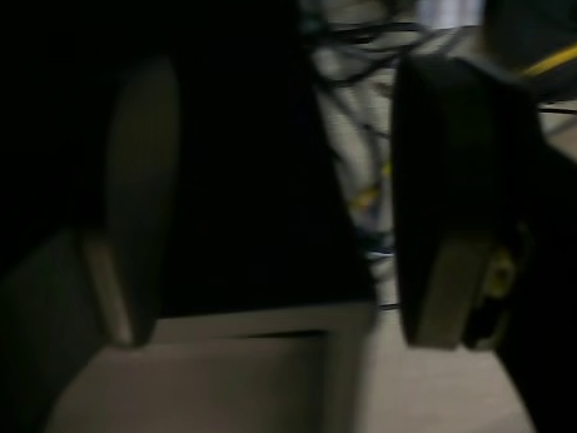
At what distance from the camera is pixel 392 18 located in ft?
1.088

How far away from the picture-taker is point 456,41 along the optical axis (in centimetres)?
34.6

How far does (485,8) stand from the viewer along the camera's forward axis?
1.100ft

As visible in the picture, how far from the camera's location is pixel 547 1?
339mm

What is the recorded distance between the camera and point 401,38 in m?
0.340
